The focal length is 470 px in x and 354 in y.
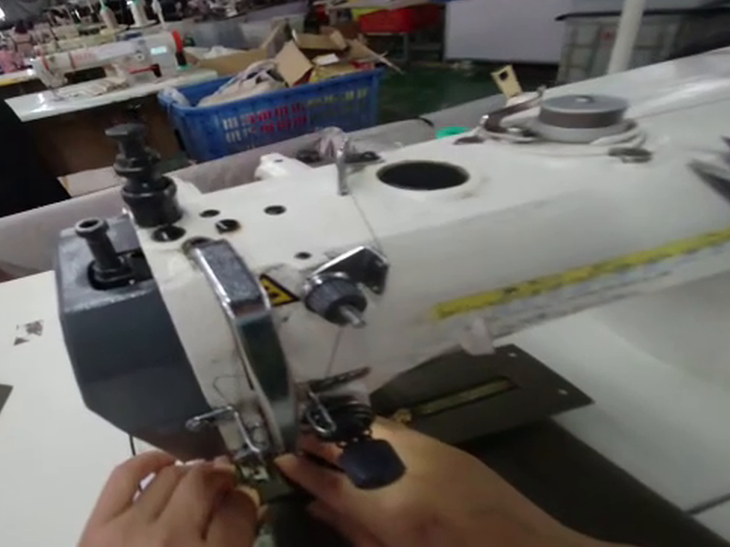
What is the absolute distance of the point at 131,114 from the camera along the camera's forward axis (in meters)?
1.63

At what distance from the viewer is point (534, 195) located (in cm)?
17.9

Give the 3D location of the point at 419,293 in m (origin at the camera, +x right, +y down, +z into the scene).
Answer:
(0.016, 0.008, 0.176)

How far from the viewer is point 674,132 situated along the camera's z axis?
0.21 m

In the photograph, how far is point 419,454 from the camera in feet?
0.91

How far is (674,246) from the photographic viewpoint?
0.22m

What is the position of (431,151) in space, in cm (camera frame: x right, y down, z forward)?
(2.7, -6.6, 20.6)

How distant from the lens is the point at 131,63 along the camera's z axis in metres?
1.46

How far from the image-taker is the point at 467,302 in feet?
0.61

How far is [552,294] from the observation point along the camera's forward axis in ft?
0.68

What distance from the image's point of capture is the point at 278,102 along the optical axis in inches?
50.51
